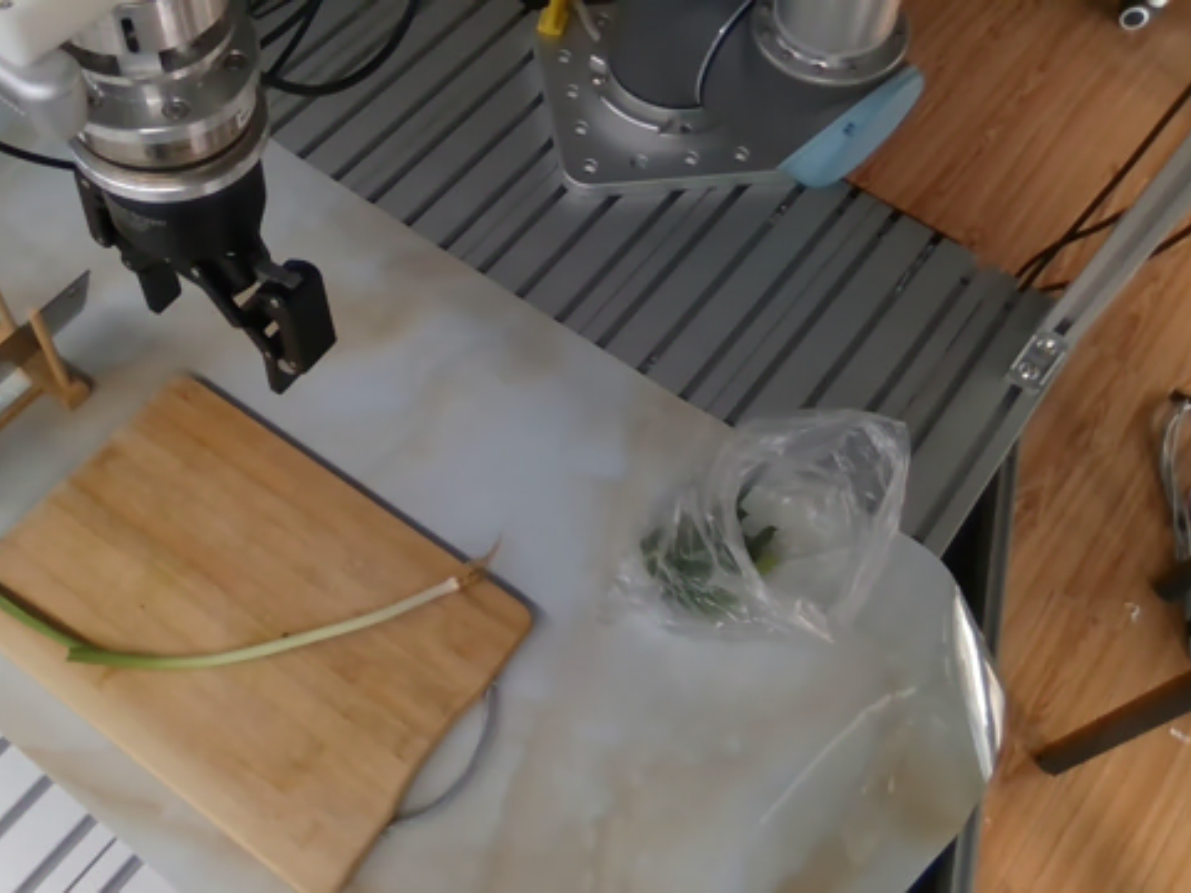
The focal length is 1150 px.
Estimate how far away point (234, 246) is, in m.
0.54
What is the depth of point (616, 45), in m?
0.99
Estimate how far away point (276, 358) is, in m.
0.59
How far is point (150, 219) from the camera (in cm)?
51.0
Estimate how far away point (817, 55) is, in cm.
81.9
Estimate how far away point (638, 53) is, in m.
0.96
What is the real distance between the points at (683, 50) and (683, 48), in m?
0.002
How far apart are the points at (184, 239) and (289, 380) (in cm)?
11.7
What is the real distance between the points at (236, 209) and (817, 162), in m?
0.53
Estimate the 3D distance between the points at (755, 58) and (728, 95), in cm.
4.9
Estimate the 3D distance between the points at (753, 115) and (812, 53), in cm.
8.3
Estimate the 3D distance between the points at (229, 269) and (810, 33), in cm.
48.8
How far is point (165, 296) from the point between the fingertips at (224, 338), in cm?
4.4
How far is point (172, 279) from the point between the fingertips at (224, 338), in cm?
4.6
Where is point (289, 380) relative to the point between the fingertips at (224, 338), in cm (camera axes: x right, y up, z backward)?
4.1, -2.6, 3.3
